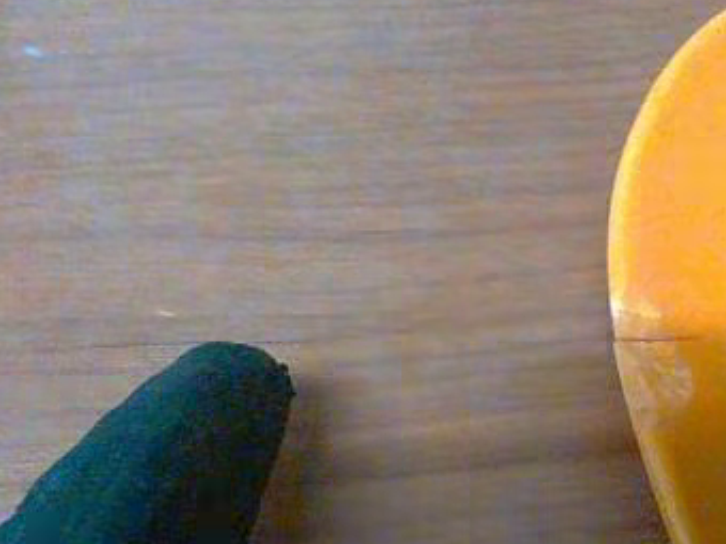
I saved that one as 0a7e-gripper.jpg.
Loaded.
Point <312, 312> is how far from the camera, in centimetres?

12.2 cm

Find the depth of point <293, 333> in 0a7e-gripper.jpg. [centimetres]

12.1 cm

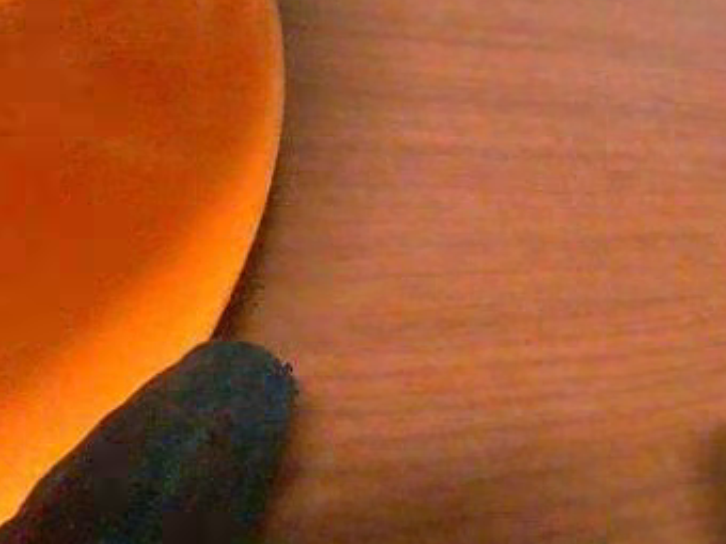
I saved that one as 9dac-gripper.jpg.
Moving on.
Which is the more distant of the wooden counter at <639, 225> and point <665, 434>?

The wooden counter at <639, 225>

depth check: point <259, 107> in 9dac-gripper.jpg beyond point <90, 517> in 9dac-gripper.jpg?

Yes

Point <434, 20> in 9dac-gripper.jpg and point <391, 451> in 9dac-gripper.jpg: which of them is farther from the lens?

Point <434, 20> in 9dac-gripper.jpg

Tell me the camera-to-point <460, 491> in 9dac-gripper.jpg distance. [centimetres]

10.8 cm

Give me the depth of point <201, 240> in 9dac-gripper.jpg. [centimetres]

11.5 cm

